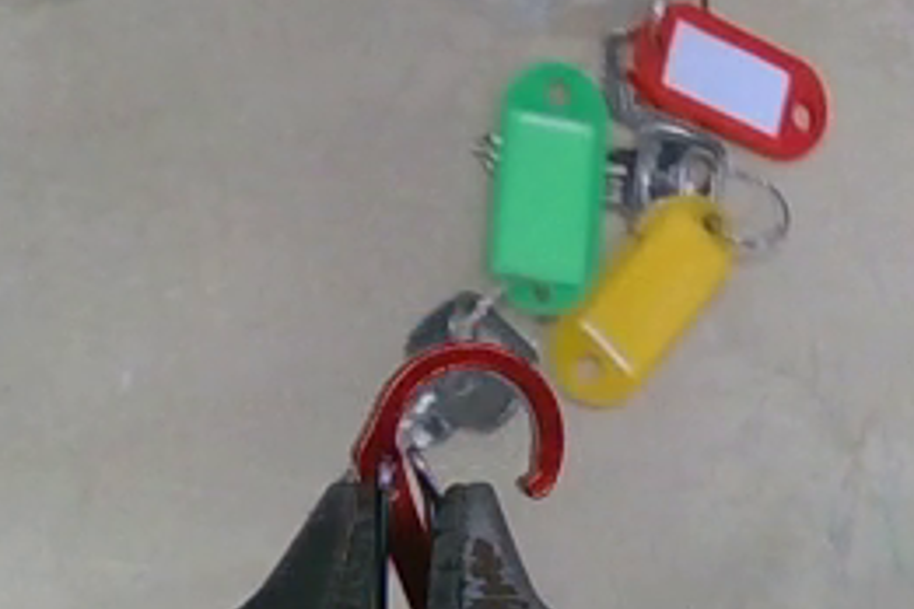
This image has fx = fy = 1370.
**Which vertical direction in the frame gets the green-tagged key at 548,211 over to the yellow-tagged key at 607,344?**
down

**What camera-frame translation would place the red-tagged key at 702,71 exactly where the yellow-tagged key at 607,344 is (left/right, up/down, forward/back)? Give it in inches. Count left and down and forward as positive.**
+0.8, +2.2, -0.4

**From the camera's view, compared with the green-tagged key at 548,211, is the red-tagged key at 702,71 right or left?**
right

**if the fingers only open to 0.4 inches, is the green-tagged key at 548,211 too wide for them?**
yes

